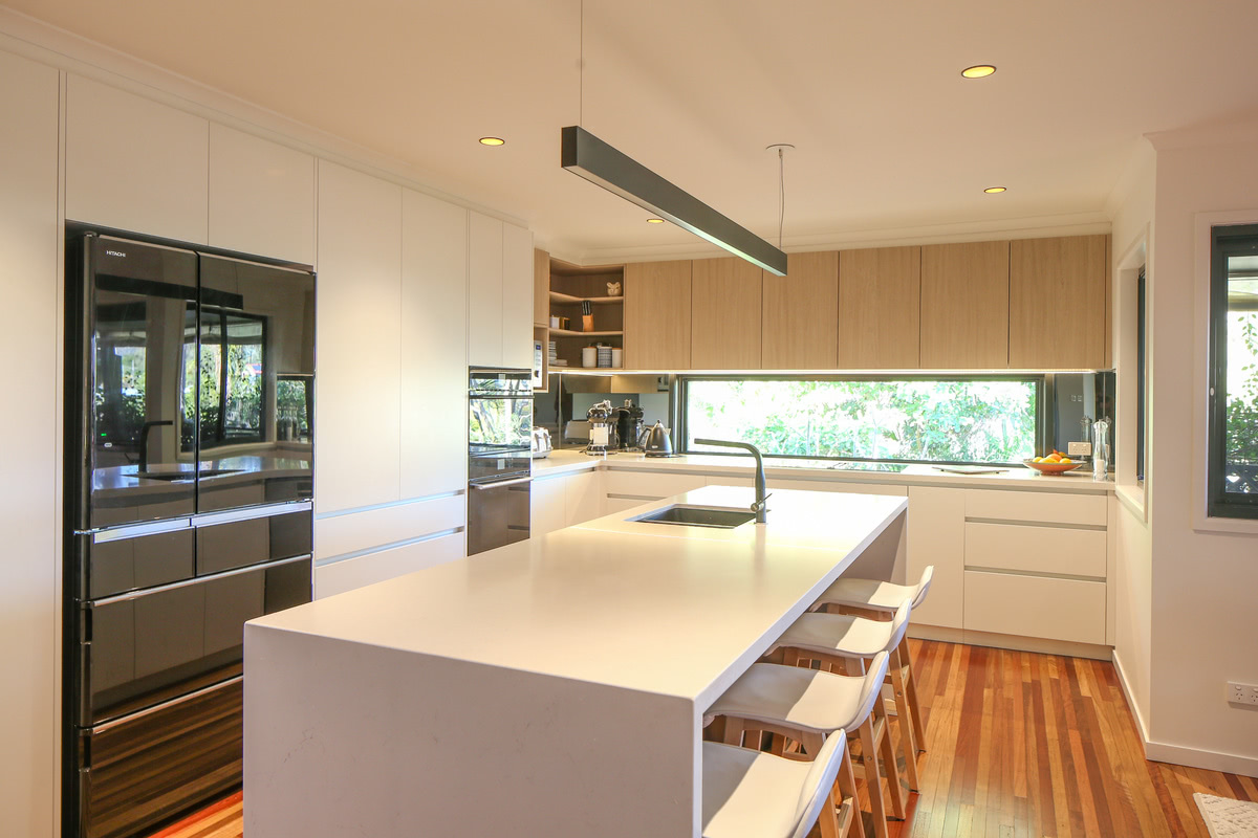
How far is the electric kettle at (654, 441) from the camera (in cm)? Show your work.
Edges: (656, 421), (656, 457)
Actual size ≈ 25.2 cm
Size in the image = 457 - 421 = 36 px
Focal length ≈ 800 px
Depth = focal length * actual size / size in the image = 800 * 25.2 / 36 = 560.0 cm
